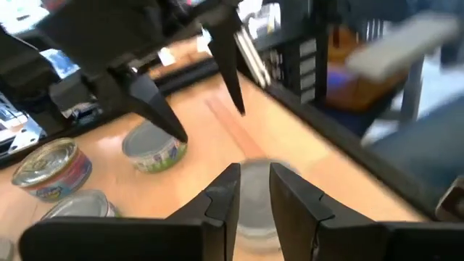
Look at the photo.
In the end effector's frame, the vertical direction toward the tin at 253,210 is down.
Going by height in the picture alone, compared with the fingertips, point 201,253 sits lower.
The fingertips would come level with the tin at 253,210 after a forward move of 9.5 cm.
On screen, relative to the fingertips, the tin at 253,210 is lower.
